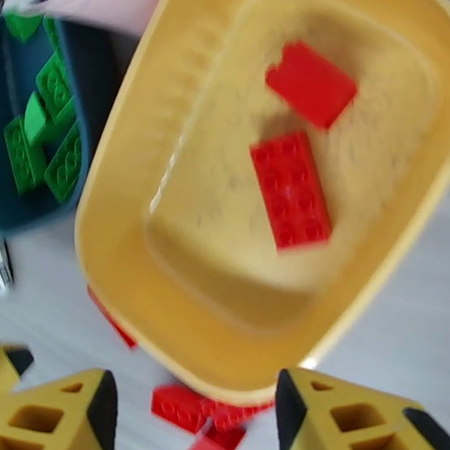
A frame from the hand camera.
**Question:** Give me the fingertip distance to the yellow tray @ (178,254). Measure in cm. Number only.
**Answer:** 18.3

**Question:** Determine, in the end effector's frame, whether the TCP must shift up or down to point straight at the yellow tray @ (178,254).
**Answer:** down

